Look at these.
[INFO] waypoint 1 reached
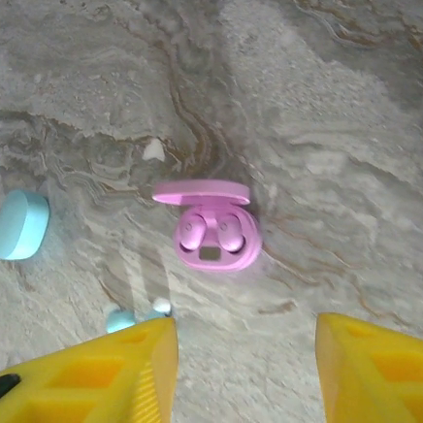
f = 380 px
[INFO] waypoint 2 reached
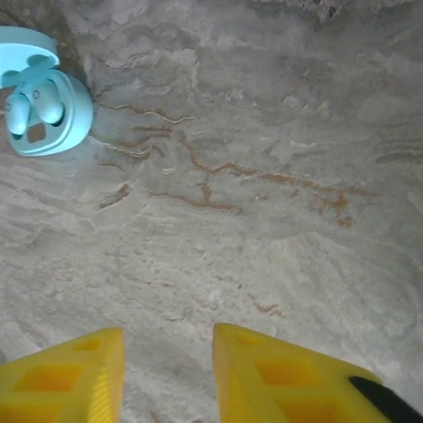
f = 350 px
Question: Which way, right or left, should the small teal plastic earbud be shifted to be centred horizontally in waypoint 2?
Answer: right

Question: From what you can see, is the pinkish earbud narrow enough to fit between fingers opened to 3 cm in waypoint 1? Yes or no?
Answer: yes

